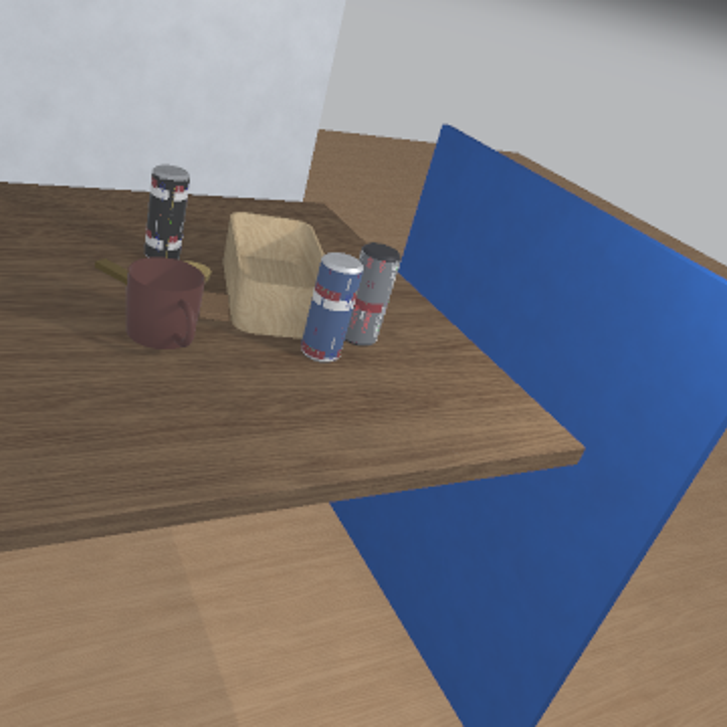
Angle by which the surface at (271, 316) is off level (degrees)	90
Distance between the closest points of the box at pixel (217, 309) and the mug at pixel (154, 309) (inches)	1.1
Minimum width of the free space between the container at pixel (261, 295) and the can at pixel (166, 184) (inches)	2.7
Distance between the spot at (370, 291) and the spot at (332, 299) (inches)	3.3
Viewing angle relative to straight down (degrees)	61
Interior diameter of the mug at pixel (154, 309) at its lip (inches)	3.4
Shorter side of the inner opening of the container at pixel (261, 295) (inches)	4.8
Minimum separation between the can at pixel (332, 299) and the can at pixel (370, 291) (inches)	1.2
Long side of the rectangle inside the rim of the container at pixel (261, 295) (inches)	9.3
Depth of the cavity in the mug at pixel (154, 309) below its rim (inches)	3.0
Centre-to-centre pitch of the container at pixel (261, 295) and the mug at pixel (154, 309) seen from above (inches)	8.4
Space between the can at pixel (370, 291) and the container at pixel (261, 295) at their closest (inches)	0.8
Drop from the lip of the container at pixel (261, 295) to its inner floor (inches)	2.8
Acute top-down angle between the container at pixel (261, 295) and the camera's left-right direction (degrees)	77
